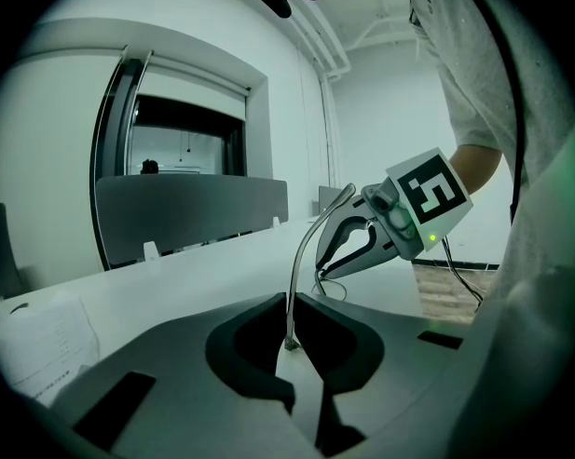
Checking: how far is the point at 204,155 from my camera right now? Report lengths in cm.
104.3 cm
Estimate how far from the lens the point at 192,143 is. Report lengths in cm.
94.7 cm
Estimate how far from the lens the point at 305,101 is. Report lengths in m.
1.142 m
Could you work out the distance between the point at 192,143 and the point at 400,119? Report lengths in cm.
235.7 cm
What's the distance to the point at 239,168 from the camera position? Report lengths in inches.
38.2 in
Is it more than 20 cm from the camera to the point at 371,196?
no
